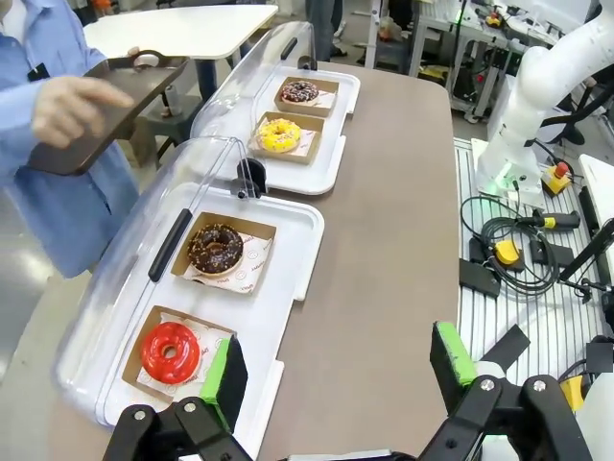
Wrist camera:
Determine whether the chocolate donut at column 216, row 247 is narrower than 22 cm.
yes
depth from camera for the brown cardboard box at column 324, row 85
The brown cardboard box at column 324, row 85 is at a depth of 85.2 cm.
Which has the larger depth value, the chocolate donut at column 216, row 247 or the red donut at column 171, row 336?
Between the chocolate donut at column 216, row 247 and the red donut at column 171, row 336, the object deeper in the scene is the chocolate donut.
